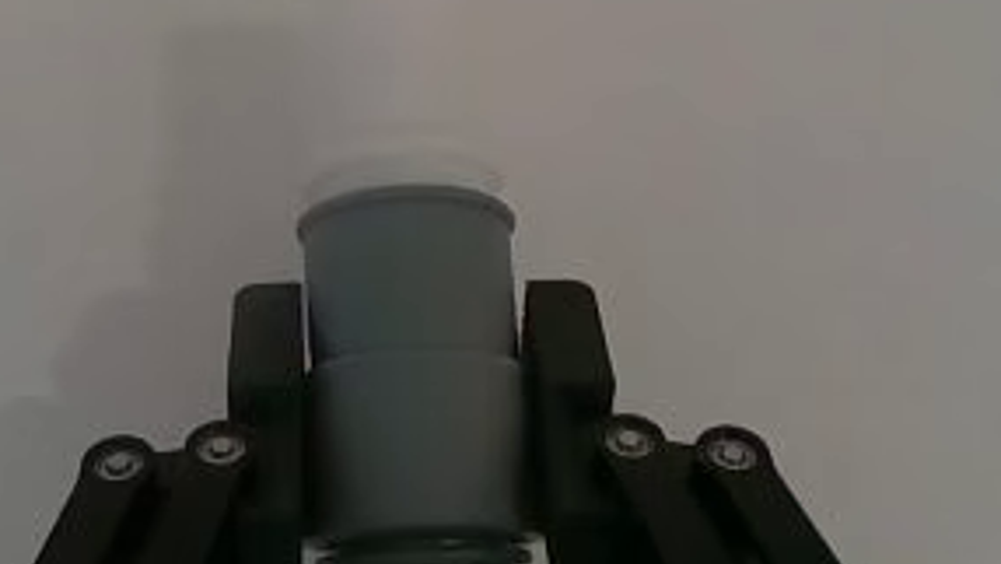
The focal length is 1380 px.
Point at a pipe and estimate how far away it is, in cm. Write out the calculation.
Pixel: (404, 387)
Edge pixels: (314, 394), (524, 383)
Size in the image = √((524 - 314)² + (394 - 383)²) = 210 px
Actual size ≈ 2.3 cm
Depth = focal length · actual size / size in the image = 1380 · 2.3 / 210 = 15.1 cm
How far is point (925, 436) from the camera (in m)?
0.183
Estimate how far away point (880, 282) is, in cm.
18.9
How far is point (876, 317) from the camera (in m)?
0.188
